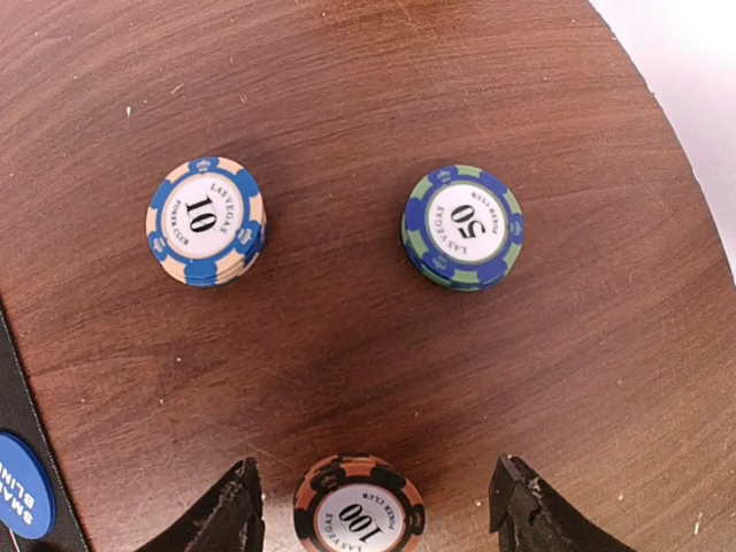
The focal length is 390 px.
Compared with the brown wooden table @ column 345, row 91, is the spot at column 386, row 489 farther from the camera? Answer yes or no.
No
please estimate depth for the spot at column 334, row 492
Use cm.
Looks like 10.1 centimeters.
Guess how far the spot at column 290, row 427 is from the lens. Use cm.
About 12.0 centimeters.
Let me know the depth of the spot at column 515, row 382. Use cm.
Looks like 12.7 centimeters.
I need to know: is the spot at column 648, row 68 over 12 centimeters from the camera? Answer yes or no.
Yes
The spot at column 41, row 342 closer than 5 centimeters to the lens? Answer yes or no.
No
